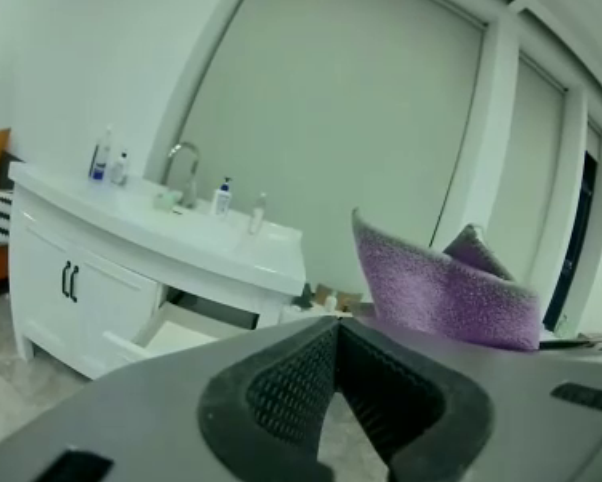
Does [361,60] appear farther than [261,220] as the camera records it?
Yes

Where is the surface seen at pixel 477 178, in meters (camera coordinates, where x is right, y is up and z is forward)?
(0.965, 0.317, 1.079)

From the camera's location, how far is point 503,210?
130.2cm

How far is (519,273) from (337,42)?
2.06m

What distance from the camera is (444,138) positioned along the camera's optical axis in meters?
1.19

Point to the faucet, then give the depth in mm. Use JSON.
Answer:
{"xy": [189, 194], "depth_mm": 939}

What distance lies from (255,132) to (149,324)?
0.96m

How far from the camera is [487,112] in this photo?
39.52 inches

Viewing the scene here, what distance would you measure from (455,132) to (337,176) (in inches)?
31.89

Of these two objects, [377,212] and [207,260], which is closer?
[207,260]

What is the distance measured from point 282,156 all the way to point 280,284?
0.79 meters

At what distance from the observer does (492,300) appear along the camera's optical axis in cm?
9.6

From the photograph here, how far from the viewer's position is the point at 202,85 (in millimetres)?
1066

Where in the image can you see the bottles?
[101, 162]

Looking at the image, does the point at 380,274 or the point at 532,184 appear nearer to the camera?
the point at 380,274

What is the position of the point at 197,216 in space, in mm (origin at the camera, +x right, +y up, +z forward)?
(-403, 85, 919)

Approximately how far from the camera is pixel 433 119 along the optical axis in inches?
45.57

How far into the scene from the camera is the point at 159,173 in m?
1.11

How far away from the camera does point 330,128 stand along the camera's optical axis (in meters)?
1.15
